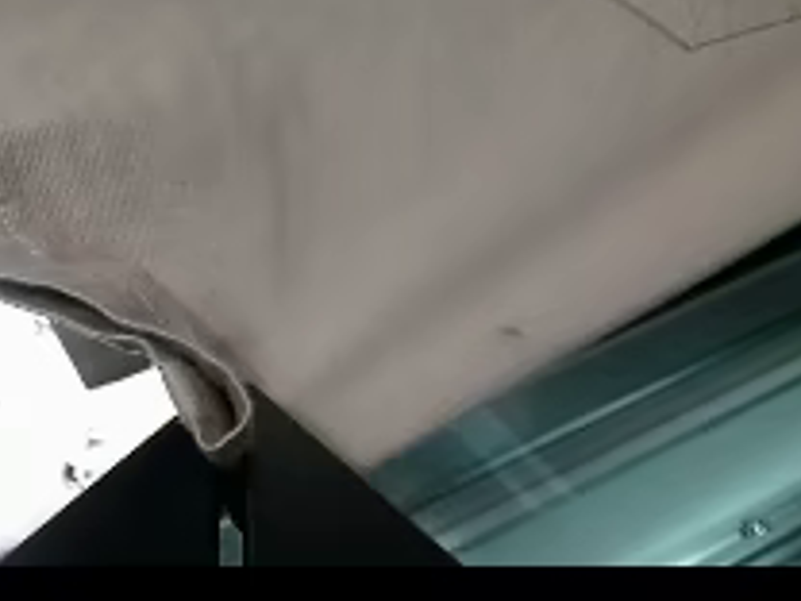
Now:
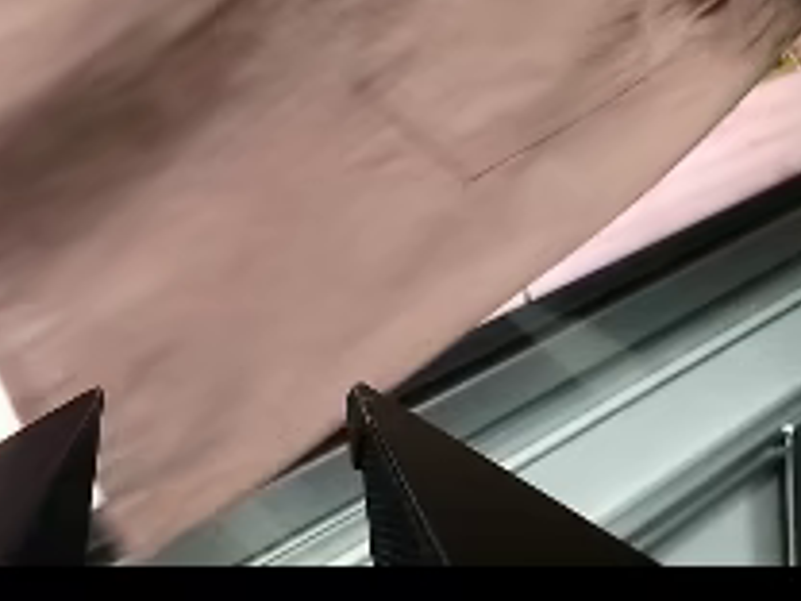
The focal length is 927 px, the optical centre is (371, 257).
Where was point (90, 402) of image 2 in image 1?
on the gripper
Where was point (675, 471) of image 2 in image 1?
out of view
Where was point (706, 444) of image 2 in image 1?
out of view
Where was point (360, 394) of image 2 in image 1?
on the gripper
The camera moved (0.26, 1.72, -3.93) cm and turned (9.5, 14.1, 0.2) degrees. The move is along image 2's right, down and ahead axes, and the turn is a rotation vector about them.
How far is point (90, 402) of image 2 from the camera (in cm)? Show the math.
Same point in image 1: it moves with the camera, so can't triangulate
Depth by eye ≈ 15.3 cm
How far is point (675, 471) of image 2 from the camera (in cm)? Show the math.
Same point in image 1: out of view, so can't triangulate
Depth by eye ≈ 41.8 cm
